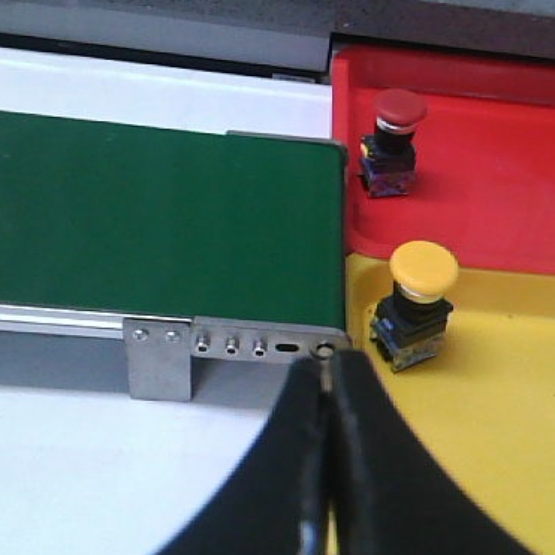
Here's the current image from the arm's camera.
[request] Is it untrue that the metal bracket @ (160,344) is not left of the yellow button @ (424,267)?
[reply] yes
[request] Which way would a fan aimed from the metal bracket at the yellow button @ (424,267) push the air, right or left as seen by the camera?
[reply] right
